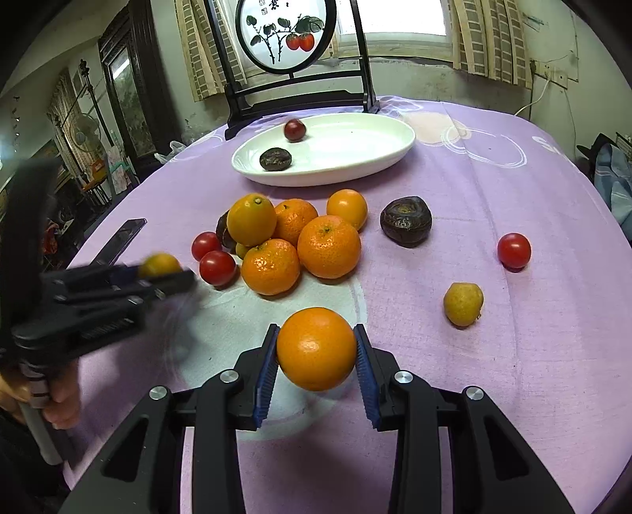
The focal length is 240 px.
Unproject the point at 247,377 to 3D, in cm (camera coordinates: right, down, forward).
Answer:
(-2.5, 3.8, 7.8)

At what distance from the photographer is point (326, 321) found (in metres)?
0.104

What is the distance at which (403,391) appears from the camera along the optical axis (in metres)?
0.069

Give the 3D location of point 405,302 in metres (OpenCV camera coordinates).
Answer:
(0.059, 0.022, 0.155)

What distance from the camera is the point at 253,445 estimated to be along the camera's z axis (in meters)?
0.109

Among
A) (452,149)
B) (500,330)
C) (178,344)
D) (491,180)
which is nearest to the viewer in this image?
(500,330)

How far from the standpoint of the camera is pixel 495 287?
0.145 m

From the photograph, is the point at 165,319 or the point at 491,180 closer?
the point at 165,319

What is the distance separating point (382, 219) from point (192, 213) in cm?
24.4

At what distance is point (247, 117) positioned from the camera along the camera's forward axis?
0.534 metres

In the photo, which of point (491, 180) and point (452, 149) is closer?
point (491, 180)

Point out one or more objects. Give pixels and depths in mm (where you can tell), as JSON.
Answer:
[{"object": "red tomato", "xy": [513, 250], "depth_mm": 142}, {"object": "black stand", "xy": [288, 35]}, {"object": "small yellow fruit", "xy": [463, 303], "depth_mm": 125}, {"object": "dark fruit", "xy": [405, 221], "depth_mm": 178}]

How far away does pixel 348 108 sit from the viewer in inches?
18.44

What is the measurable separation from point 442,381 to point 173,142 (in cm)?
140.7

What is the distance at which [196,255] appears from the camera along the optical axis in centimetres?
20.7

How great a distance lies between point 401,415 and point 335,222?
12.9cm

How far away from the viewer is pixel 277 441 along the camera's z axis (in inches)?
4.31

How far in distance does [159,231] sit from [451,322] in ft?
1.138
